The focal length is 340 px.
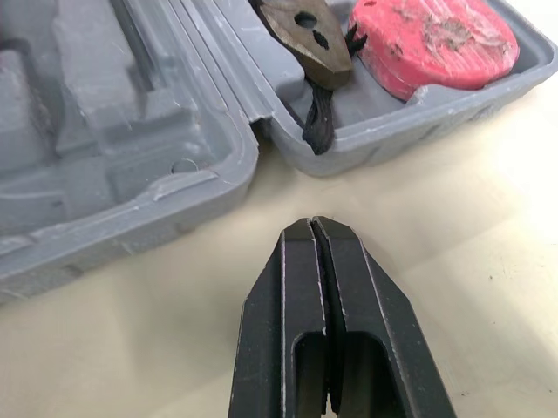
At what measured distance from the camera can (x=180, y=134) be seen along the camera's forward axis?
0.110m

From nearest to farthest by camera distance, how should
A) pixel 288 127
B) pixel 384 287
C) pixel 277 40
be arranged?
pixel 384 287
pixel 288 127
pixel 277 40

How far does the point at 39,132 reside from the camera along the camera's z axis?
0.331ft

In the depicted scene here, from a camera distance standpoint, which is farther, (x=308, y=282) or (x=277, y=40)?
(x=277, y=40)

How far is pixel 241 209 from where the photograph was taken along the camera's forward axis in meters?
0.107

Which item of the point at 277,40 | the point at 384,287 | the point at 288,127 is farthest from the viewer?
the point at 277,40

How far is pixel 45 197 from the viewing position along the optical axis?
0.096 m

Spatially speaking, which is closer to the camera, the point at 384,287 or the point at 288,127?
the point at 384,287

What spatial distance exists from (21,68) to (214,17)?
0.216ft

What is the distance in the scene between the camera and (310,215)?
11.0 cm

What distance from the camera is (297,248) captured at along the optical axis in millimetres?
80

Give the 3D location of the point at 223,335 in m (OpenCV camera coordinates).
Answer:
(-0.015, 0.034, 0.091)

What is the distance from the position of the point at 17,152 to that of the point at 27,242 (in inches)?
1.46

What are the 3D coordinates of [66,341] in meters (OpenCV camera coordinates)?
(-0.055, 0.034, 0.087)

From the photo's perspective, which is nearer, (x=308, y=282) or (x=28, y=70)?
(x=308, y=282)

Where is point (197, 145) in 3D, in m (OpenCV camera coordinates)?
(-0.026, -0.020, 0.108)

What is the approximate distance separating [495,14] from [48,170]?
173mm

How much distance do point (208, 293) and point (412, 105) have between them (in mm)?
90

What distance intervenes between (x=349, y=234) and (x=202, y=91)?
0.065m

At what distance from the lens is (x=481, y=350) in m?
0.097

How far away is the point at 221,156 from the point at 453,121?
0.277ft

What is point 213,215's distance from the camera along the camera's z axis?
0.099 m

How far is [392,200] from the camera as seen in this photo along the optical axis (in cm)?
11.7
